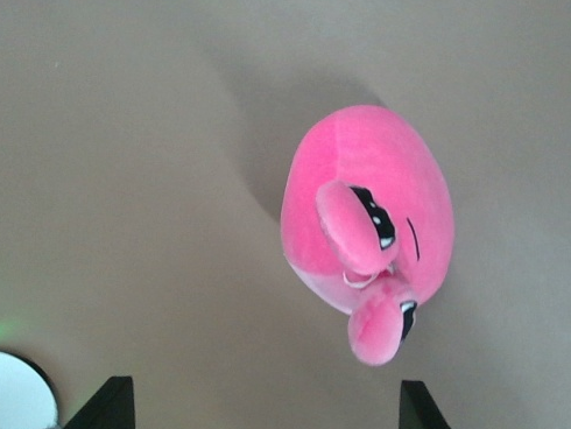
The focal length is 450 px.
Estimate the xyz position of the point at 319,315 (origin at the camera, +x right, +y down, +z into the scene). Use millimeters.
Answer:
(38, 111, 491)

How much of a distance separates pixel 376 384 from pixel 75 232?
0.38 m

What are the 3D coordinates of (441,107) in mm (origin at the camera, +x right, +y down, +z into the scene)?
(145, -99, 422)

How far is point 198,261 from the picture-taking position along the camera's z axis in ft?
1.62

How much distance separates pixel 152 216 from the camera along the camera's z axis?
489 millimetres

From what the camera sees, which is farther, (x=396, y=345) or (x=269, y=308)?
(x=269, y=308)

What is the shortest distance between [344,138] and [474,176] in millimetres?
163

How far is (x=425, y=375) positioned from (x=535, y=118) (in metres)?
0.29

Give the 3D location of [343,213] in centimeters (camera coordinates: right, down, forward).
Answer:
(3.4, 0.0, 26.3)

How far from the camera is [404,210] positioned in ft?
1.03

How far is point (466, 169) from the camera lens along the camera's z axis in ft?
1.42

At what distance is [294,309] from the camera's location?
0.49 metres

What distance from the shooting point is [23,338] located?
0.55 meters

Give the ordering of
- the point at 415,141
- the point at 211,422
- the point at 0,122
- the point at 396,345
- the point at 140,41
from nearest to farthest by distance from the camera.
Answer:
the point at 396,345
the point at 415,141
the point at 140,41
the point at 0,122
the point at 211,422

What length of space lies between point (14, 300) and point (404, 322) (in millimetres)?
476

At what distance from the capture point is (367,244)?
25.9 cm

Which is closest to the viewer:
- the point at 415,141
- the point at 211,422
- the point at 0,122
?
the point at 415,141

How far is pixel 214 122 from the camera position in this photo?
45.5cm

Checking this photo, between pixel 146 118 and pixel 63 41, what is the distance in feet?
0.35

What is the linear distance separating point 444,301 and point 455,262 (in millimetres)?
44

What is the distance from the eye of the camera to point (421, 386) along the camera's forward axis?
0.460 ft

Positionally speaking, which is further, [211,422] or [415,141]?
[211,422]
